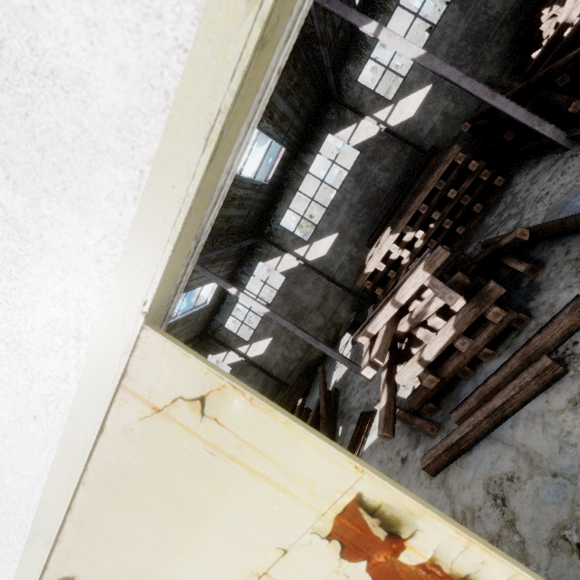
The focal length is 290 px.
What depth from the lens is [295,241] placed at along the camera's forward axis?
56.0 ft

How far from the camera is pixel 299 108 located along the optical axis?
1320 cm

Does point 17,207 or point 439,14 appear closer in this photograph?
point 17,207

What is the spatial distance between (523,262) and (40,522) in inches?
285

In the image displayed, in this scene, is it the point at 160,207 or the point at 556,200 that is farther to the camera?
the point at 556,200

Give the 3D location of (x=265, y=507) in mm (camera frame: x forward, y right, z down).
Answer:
(841, -70, 629)

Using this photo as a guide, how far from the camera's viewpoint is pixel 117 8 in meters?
0.58

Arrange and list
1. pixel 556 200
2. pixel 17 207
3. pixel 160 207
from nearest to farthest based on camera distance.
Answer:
pixel 160 207
pixel 17 207
pixel 556 200

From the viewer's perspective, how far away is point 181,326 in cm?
1641

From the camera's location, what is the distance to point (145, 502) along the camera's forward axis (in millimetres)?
960

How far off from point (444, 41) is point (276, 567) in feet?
60.5

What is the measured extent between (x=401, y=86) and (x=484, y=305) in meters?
13.5

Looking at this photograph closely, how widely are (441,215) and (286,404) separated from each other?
1415 cm

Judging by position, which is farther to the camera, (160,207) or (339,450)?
(339,450)

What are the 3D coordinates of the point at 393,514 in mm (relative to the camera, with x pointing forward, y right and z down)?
(745, 267, 576)

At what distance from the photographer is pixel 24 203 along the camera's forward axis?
771mm

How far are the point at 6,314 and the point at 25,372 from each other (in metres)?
0.21

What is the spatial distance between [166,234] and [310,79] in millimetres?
14898

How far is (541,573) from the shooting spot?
116 inches

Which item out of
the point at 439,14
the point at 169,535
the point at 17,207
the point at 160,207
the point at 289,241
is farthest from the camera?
the point at 439,14

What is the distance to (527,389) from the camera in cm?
406

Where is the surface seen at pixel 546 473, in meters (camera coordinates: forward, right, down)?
(3.41, 3.02, 2.16)

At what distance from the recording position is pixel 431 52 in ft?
43.4
